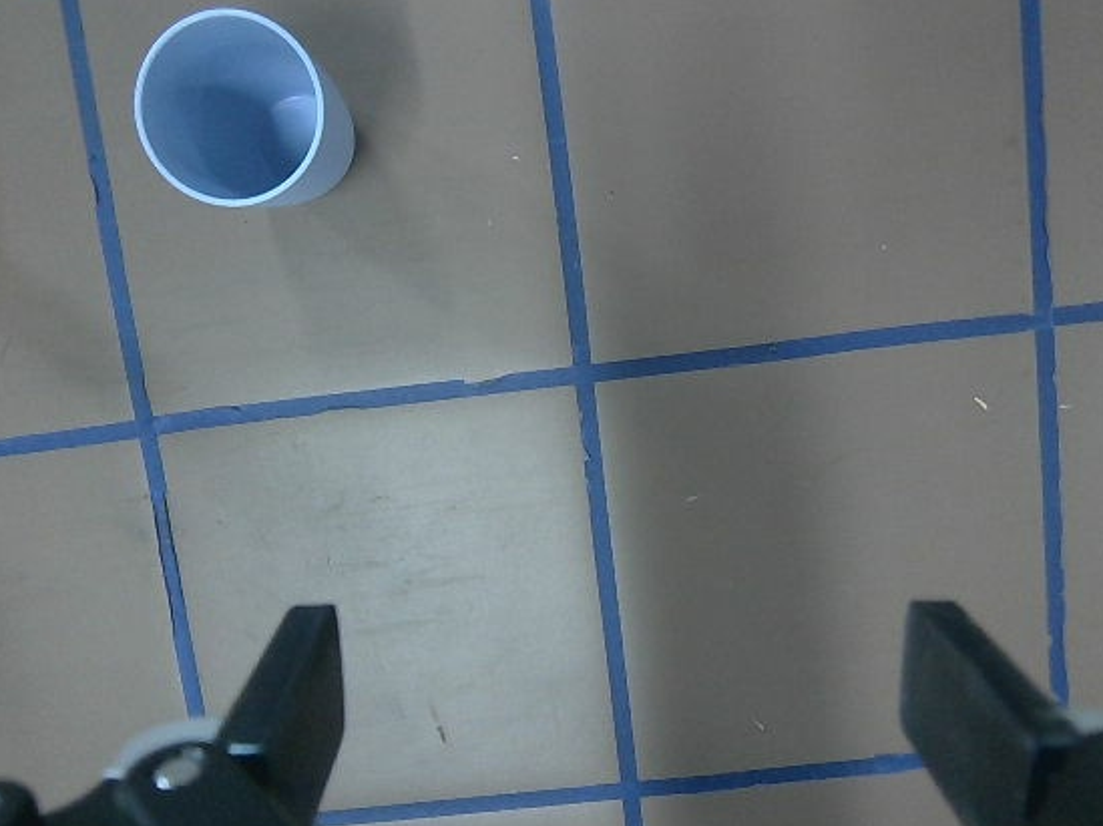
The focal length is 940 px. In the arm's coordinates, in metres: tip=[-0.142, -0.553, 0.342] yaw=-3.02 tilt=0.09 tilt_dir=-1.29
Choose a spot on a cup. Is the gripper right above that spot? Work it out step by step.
Cup: at (244, 123)
Where the gripper would land: (599, 394)
Gap right in the picture ≈ -0.177 m
Gap up in the picture ≈ 0.142 m
Picture right, in the arm's axes = (cos(yaw), sin(yaw)) = (cos(-3.02), sin(-3.02)) = (-0.993, -0.121)
Picture up, in the arm's axes = (-sin(yaw), cos(yaw)) = (0.121, -0.993)
Move = gap right × picture right + gap up × picture up = -0.177 × (-0.993, -0.121) + 0.142 × (0.121, -0.993) = (0.193, -0.120) m
Goal = tip + move = (-0.142, -0.553) + (0.193, -0.120) = (0.051, -0.673) m
Distance to move = √(0.193² + (-0.120)²) = 0.227 m
Lined up (within 0.02 m)? 0.227 ≥ 0.02, so no
